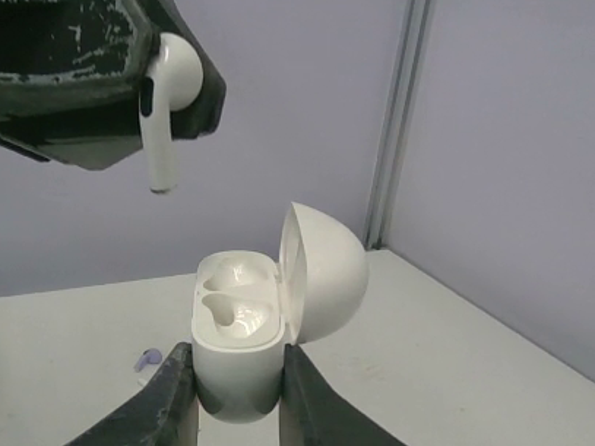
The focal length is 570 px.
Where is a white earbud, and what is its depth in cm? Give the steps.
Position in the image: (171, 87)
Endpoints: (149, 174), (183, 39)
Span in the image = √((183 − 149)² + (174 − 39)²) = 139 px
Real span ≈ 2.8 cm
Depth = focal length × real span ÷ span in the image = 570 × 2.8 ÷ 139 = 11.5 cm
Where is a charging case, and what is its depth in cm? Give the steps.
Position in the image: (259, 306)
Endpoints: (197, 381), (335, 220)
Span in the image = √((335 − 197)² + (381 − 220)²) = 212 px
Real span ≈ 4.8 cm
Depth = focal length × real span ÷ span in the image = 570 × 4.8 ÷ 212 = 12.9 cm
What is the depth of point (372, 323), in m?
0.69
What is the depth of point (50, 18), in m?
0.13
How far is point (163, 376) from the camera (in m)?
0.12
